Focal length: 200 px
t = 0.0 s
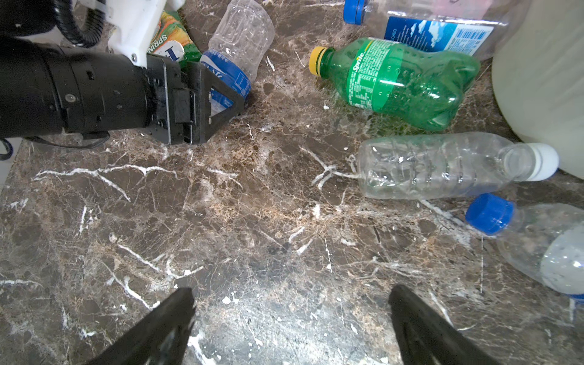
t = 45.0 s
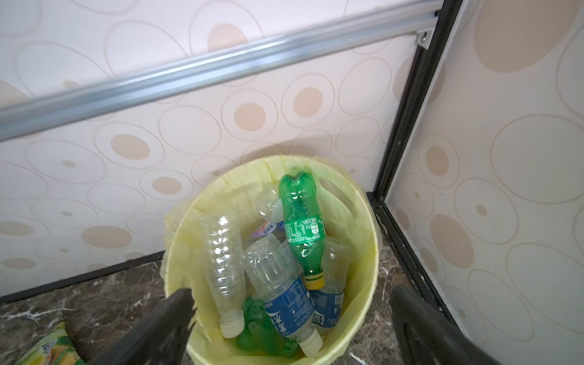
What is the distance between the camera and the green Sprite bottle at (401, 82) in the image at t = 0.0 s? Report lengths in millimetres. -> The depth is 183mm.
